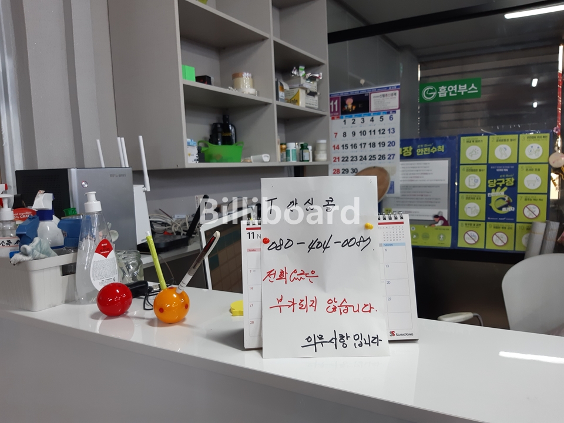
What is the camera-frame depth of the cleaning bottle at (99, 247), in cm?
92.4
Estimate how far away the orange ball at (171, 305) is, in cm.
77.4
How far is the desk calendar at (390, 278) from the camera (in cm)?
66.1
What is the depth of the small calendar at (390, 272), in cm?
66.1
